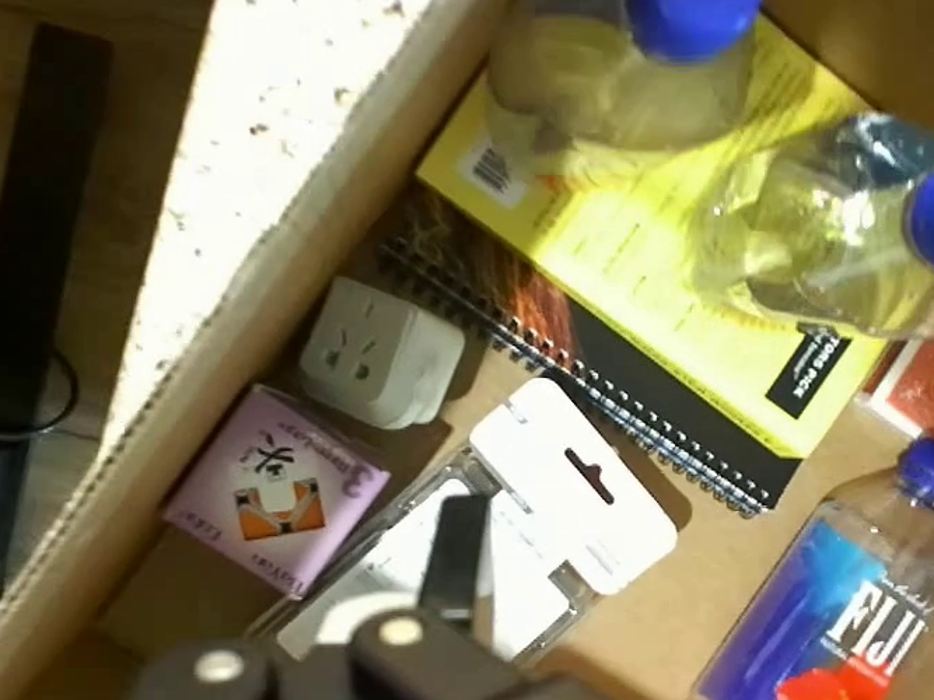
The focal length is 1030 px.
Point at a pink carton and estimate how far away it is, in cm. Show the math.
Position in the image: (279, 489)
Edge pixels: (227, 559), (325, 424)
Size in pixels = √((325 - 227)² + (559 - 424)²) = 167 px
True size ≈ 6.3 cm
Distance from the camera = focal length × true size / size in pixels = 1030 × 6.3 / 167 = 38.9 cm
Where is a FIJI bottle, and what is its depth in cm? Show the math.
Position in the image: (825, 615)
Edge pixels: (778, 562), (909, 652)
Size in pixels = √((909 - 778)² + (652 - 562)²) = 159 px
True size ≈ 6.8 cm
Distance from the camera = focal length × true size / size in pixels = 1030 × 6.8 / 159 = 44.1 cm
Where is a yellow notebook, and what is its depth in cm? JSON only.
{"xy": [650, 251], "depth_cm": 42.3}
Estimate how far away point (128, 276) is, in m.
1.198
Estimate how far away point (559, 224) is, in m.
0.415
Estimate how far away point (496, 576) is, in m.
0.449
